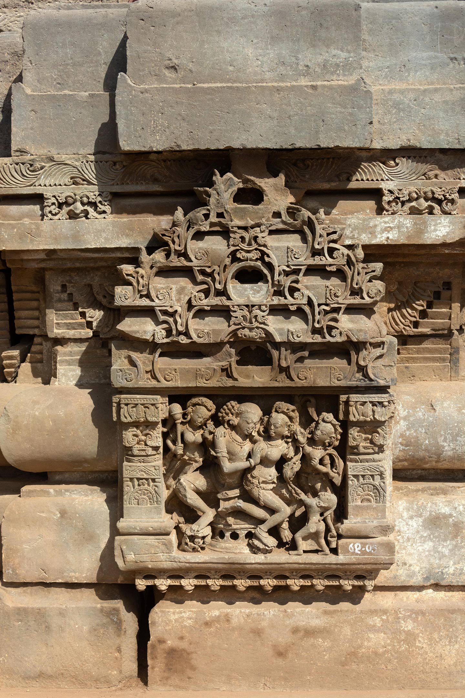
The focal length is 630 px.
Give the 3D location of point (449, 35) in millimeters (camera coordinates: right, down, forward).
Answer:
(1364, -1965, 3947)

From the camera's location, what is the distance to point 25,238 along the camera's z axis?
4062 mm

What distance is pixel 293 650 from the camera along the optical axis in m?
4.06

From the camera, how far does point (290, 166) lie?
402cm

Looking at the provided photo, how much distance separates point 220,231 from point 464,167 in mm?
1643

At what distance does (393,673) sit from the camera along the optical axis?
4.09 meters

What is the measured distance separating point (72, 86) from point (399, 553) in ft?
12.2

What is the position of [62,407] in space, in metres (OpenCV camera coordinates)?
(-1.12, 0.39, 4.12)

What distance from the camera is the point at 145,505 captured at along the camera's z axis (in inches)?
156

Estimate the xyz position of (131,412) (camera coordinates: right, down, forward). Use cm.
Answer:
(-62, 39, 384)

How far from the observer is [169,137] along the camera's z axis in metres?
3.83

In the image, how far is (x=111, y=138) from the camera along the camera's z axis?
13.3ft

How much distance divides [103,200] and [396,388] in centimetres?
228

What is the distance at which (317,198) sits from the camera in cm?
411

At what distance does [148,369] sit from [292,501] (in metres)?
1.25

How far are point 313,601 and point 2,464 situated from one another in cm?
235

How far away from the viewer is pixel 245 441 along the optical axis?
3914mm

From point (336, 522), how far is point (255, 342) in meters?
1.28
